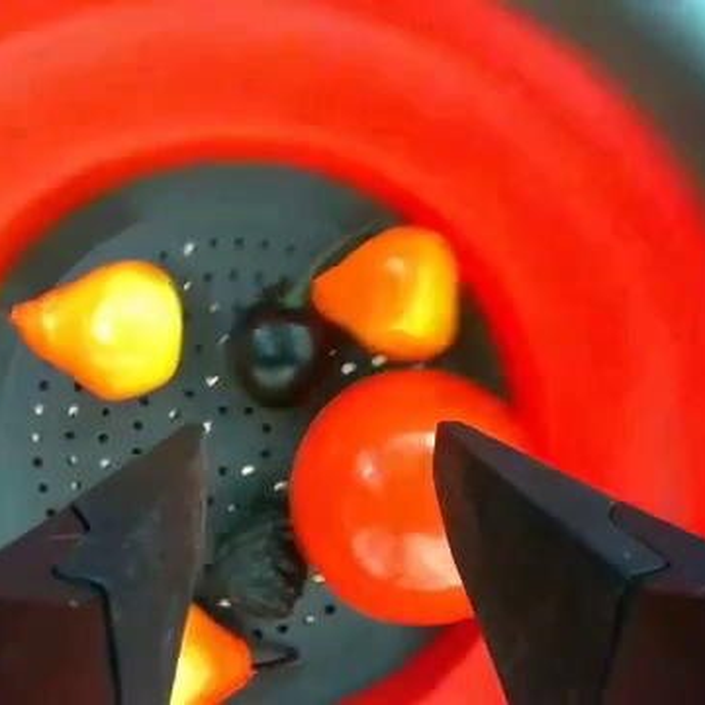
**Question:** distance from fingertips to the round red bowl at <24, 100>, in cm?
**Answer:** Roughly 8.7 centimetres

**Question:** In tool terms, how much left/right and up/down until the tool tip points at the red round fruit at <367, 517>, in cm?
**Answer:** Right: 0.8 centimetres, down: 2.1 centimetres

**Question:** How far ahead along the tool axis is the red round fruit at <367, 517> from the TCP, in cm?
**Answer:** Roughly 1.2 centimetres

